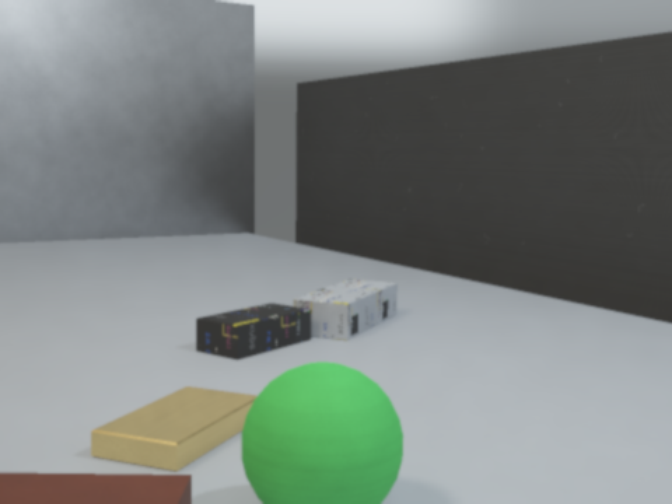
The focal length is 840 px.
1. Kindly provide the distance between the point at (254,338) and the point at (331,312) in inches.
approximately 2.8 inches
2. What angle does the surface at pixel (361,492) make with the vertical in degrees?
approximately 15°
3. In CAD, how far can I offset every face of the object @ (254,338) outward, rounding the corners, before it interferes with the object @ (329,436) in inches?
approximately 8.2 inches
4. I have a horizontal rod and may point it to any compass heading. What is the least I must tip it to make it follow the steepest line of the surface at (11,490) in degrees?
approximately 0°
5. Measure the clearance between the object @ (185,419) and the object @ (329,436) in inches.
approximately 1.9 inches
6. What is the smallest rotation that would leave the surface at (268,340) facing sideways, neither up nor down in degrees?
approximately 0°
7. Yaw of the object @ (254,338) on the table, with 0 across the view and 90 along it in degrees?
approximately 53°
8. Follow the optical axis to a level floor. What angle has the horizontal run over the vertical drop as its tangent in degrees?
approximately 83°
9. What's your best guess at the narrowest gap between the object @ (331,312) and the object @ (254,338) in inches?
approximately 0.2 inches
